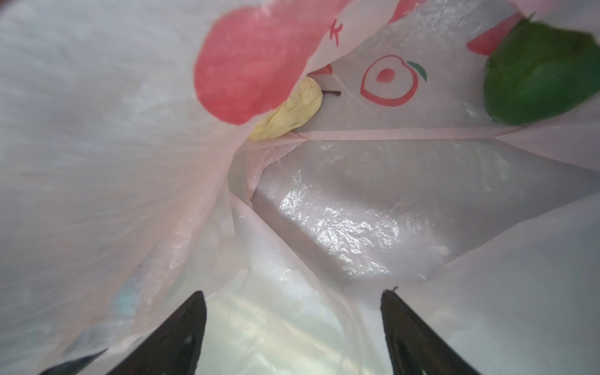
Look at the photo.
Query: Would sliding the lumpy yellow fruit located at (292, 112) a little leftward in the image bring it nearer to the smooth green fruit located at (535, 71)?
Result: no
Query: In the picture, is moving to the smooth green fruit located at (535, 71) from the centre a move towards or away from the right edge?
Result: towards
